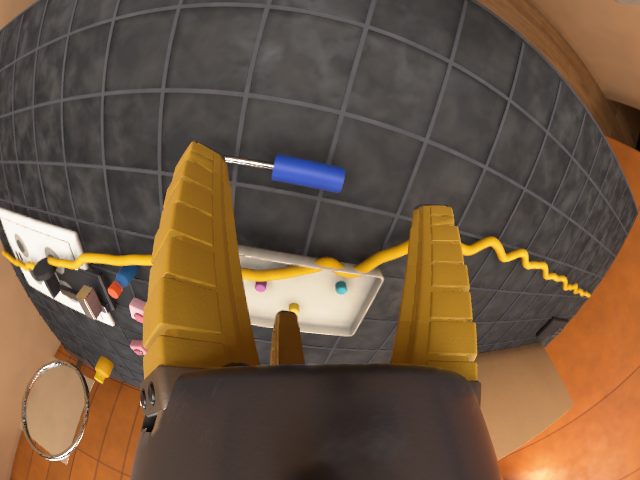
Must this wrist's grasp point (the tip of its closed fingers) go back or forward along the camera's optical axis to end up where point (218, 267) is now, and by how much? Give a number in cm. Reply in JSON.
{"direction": "back", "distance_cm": 7.5}

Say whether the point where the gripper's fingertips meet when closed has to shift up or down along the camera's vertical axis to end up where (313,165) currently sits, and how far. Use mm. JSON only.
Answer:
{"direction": "up", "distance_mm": 75}

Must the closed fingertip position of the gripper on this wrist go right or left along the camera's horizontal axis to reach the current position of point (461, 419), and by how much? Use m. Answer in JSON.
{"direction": "right", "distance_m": 0.028}

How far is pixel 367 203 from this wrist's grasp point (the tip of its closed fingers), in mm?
169

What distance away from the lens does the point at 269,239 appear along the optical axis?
1.007 feet

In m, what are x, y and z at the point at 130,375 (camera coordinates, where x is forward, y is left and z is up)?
(0.595, 0.689, -0.493)

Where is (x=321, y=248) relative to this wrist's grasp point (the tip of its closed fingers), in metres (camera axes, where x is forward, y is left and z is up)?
(0.183, -0.008, -0.011)

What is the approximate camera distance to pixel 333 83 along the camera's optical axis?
0.686 ft

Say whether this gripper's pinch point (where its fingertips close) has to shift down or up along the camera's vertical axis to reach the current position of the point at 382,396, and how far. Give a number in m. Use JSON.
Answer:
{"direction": "down", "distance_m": 0.020}

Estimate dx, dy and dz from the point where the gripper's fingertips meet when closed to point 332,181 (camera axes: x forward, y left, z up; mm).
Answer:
(105, -19, 59)

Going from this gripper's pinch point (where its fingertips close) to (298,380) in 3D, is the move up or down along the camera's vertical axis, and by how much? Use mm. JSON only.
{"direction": "down", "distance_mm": 18}

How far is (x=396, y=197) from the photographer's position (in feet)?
0.926

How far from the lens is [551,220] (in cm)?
31.1

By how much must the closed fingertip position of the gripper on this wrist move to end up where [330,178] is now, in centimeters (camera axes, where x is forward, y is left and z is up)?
(10.3, -1.7, 6.2)

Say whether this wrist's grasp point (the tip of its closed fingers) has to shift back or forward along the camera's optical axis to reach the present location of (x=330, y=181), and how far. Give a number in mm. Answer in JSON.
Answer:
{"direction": "forward", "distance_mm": 104}

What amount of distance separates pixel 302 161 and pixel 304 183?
2.3 cm

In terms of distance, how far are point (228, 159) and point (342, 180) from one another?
4.73 inches

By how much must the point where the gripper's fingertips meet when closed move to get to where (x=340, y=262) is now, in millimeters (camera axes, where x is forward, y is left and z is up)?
(185, -34, -30)

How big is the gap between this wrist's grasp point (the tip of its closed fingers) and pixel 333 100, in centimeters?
16.6

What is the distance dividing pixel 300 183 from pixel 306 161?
0.077 feet
